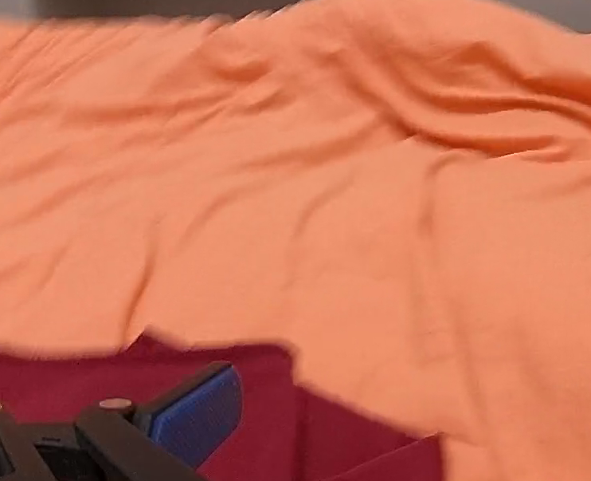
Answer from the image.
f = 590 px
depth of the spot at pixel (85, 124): 82.3 cm
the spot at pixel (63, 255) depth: 51.0 cm
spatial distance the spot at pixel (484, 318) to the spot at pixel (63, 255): 36.7 cm
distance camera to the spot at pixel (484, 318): 34.6 cm
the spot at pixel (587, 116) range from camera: 59.3 cm
